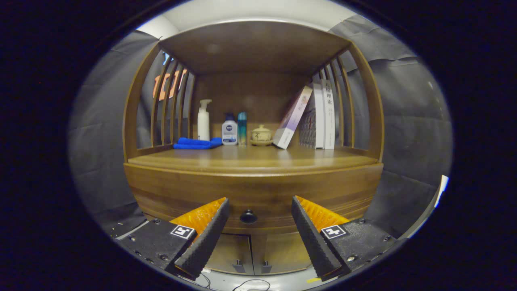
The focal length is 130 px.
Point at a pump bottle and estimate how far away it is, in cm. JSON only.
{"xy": [203, 120], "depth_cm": 46.8}
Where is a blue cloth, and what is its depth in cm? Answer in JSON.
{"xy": [196, 143], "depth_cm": 37.6}
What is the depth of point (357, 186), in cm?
16.8
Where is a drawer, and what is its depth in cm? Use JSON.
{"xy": [255, 193], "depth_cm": 15.8}
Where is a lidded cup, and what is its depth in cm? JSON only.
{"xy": [261, 134], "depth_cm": 48.8}
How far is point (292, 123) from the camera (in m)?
0.39
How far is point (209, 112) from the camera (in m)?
0.54
